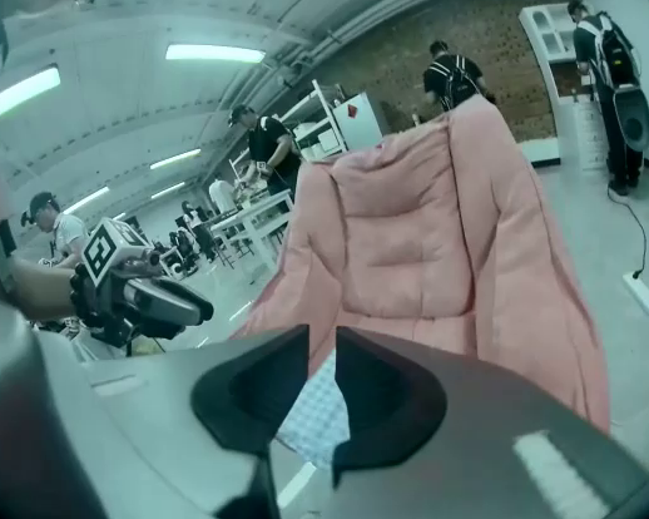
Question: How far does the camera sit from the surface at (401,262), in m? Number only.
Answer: 0.502

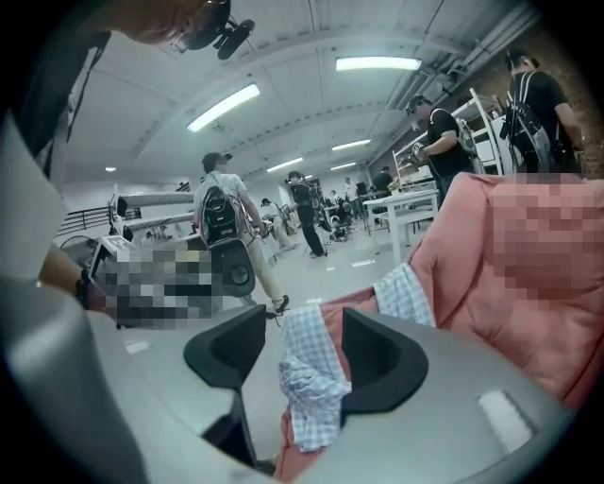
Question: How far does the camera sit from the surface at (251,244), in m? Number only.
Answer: 1.233

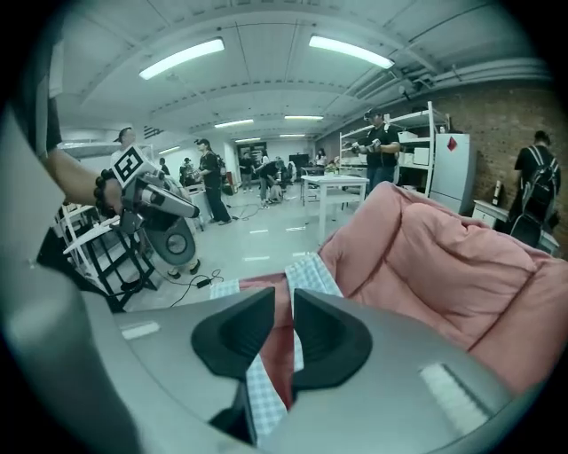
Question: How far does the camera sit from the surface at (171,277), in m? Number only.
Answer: 1.163

